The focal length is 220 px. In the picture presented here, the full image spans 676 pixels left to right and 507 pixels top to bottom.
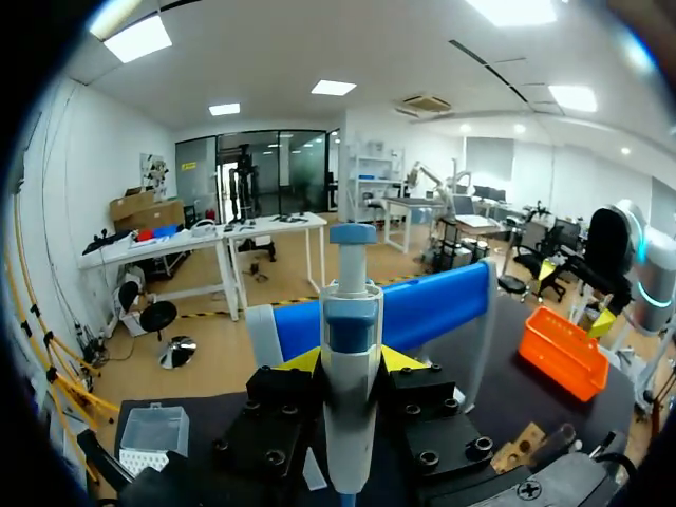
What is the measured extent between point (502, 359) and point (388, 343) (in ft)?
1.393

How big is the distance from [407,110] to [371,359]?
5.078 meters

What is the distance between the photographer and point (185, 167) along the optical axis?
4.046 m

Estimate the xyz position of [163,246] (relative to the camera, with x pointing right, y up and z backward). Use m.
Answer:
(-1.326, 0.126, -1.197)

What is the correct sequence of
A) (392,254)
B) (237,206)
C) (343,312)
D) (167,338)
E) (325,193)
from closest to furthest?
(343,312), (167,338), (237,206), (392,254), (325,193)

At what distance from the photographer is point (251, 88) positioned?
2.451m

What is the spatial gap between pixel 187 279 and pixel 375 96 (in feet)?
13.657

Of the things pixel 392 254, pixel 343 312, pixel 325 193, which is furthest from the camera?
pixel 325 193

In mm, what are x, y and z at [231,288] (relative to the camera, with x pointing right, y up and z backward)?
(-942, -200, -1634)

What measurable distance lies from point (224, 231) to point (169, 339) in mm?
1016

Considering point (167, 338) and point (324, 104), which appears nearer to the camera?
point (167, 338)

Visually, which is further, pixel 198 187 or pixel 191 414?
pixel 198 187

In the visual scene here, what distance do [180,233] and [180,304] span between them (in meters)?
0.824

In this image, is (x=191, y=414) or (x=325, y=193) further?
(x=325, y=193)

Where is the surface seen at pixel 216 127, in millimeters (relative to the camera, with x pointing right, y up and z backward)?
(-3248, 3360, -4024)

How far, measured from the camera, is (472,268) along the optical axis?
0.248m

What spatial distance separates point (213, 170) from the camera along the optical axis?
174.83 inches

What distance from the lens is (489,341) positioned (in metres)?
0.274

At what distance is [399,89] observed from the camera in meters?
2.698

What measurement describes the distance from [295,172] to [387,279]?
167.30 inches

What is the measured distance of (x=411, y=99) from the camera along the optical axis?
304.3cm

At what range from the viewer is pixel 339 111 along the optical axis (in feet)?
13.861

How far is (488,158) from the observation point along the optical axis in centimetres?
453.2
